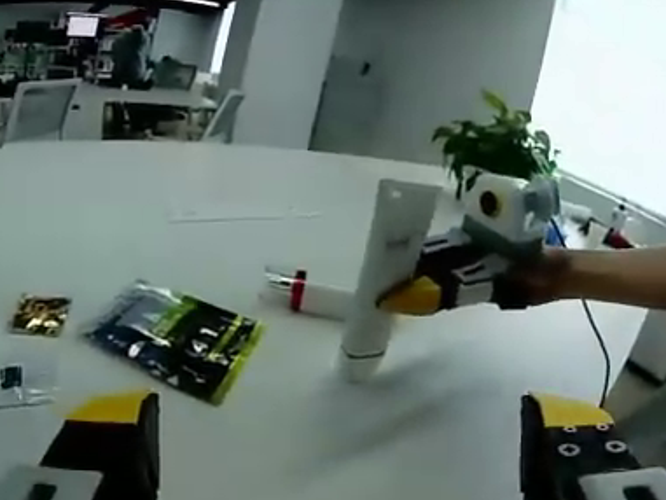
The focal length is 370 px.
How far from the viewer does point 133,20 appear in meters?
4.34

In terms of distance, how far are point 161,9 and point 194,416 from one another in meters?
6.45

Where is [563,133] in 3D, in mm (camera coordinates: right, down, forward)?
(1571, -778, 2079)

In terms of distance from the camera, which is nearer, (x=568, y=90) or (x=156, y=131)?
(x=568, y=90)

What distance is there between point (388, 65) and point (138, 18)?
13.834 ft

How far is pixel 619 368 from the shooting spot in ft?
1.34

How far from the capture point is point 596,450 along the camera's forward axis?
6.5 cm

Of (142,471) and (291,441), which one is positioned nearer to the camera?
(142,471)

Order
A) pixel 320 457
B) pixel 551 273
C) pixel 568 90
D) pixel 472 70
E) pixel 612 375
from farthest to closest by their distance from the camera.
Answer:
1. pixel 472 70
2. pixel 568 90
3. pixel 612 375
4. pixel 551 273
5. pixel 320 457

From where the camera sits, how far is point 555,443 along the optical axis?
0.07 metres

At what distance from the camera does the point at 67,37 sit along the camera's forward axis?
130.93 inches

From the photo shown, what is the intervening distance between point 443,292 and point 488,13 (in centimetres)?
299.5

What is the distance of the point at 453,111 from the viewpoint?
8.904 feet

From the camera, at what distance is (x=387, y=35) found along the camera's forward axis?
313.5 centimetres

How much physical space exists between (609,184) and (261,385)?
8.145 feet

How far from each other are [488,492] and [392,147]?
3.24 meters

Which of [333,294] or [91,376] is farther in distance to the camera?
[333,294]

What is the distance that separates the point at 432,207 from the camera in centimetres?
27.5

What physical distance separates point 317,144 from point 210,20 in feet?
11.06

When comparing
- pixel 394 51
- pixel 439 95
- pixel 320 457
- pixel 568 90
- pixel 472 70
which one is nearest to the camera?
pixel 320 457

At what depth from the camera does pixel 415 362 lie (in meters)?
0.37

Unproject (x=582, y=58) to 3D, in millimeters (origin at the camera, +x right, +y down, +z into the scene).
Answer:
(1700, -1285, 1843)

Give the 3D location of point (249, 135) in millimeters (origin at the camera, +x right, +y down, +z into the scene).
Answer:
(-707, -951, 2940)
